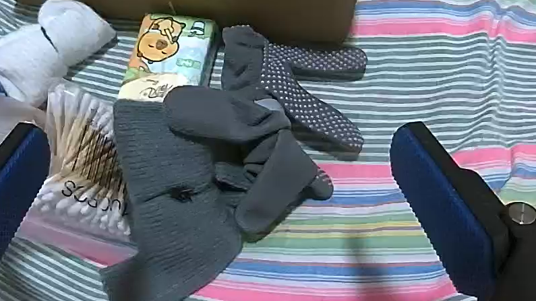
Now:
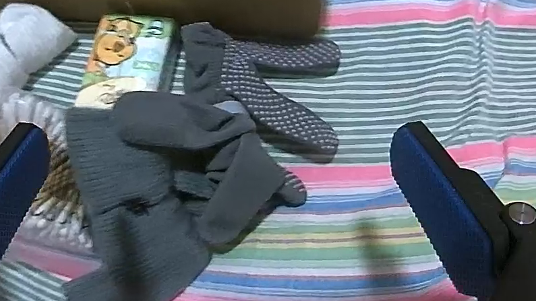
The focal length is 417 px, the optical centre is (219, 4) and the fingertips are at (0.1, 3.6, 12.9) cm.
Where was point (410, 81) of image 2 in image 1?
[429, 88]
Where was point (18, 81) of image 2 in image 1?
[58, 73]
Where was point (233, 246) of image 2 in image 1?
[264, 235]
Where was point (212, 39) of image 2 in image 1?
[253, 41]
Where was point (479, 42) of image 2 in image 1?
[491, 56]
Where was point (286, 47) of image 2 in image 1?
[318, 52]
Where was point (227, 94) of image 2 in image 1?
[266, 92]
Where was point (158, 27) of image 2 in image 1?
[200, 27]
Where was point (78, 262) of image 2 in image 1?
[115, 250]
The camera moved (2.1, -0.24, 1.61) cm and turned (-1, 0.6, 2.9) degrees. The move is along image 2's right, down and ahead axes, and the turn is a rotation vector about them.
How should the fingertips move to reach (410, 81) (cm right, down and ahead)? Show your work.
Match in image 1: (429, 88)
Lens distortion: too large to triangulate
Estimated depth ≈ 21.6 cm
Right of the camera ≈ 10.8 cm
Down from the camera ≈ 4.4 cm
Offset = (right, down, depth) - fingertips = (10.8, 4.4, 21.6) - (0.1, 3.6, 12.9) = (10.7, 0.8, 8.7) cm
Is that point where the fingertips would close? no
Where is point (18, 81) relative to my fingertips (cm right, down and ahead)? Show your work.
Match in image 1: (58, 73)
Lens distortion: too large to triangulate
Estimated depth ≈ 23.3 cm
Right of the camera ≈ -12.5 cm
Down from the camera ≈ 4.8 cm
Offset = (right, down, depth) - fingertips = (-12.5, 4.8, 23.3) - (0.1, 3.6, 12.9) = (-12.6, 1.2, 10.4) cm
Is that point where the fingertips would close? no
